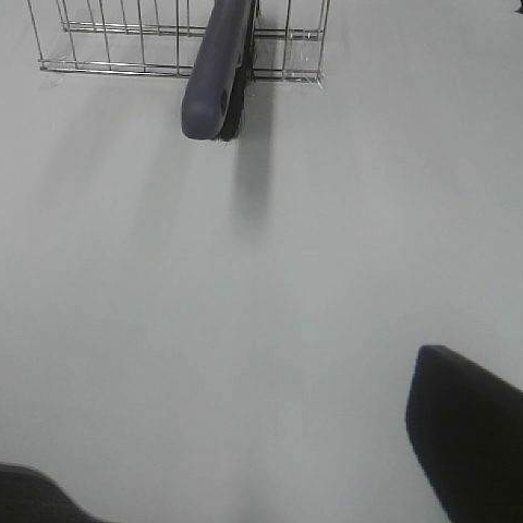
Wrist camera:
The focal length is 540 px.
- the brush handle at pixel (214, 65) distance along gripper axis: 27 centimetres.
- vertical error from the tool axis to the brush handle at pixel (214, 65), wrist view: Up 5 centimetres.
